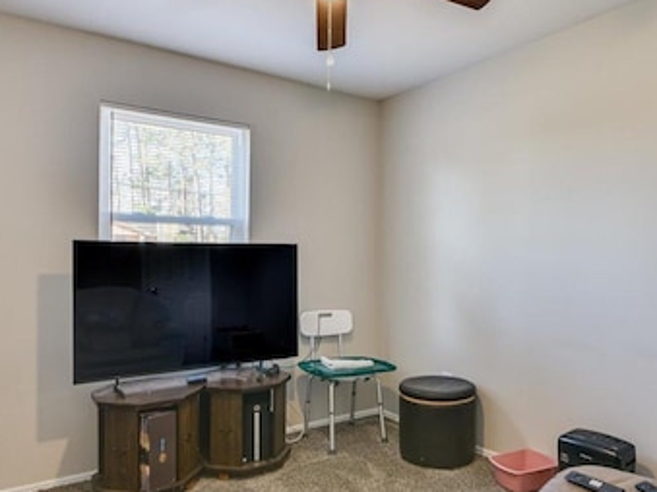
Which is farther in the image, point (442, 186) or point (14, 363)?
point (442, 186)

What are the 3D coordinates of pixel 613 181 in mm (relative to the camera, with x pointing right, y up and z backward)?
(1513, 340, -2672)

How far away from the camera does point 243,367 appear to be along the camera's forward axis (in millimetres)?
3582

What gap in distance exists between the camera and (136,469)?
279cm

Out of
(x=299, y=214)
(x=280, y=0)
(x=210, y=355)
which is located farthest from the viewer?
(x=299, y=214)

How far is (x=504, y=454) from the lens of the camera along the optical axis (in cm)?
313

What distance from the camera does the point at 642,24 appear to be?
8.41ft

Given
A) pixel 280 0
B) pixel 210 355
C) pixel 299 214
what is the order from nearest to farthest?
pixel 280 0, pixel 210 355, pixel 299 214

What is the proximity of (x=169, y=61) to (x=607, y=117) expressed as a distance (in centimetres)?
264

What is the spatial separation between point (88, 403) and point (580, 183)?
310cm

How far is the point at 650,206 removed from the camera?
98.7 inches

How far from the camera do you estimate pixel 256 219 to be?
3787 mm

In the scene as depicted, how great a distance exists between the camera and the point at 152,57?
3.44 meters

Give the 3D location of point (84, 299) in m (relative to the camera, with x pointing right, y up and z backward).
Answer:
(-1.28, -0.29, -2.92)

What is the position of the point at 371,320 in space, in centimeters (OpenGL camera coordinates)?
(37, -62, -427)

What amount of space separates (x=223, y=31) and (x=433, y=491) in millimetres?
2869

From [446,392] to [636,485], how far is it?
1.88m

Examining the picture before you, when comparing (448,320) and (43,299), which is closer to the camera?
(43,299)

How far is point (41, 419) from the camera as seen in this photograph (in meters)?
3.06

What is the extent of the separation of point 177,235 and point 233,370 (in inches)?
37.6

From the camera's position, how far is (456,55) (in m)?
3.37

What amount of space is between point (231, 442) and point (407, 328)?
1595 mm

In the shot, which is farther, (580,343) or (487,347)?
(487,347)
